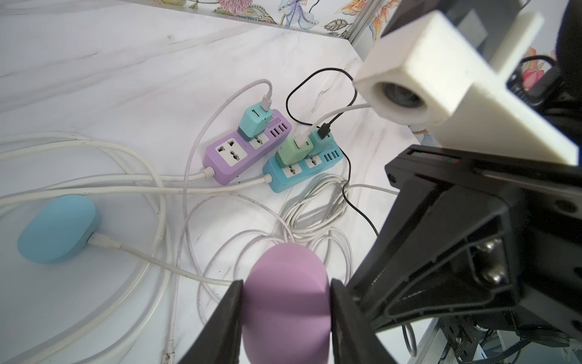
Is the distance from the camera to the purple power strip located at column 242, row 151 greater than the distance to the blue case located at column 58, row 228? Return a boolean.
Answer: True
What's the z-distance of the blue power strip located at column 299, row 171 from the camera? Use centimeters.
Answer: It's roughly 32.9 centimeters from the lens.
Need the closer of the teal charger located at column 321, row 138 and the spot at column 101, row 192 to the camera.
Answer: the spot at column 101, row 192
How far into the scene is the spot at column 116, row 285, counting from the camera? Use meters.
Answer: Around 0.201 meters.
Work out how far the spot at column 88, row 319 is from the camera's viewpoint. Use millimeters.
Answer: 184 millimeters or so.
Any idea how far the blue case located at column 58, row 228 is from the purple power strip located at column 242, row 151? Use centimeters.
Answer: Around 19.7 centimeters.
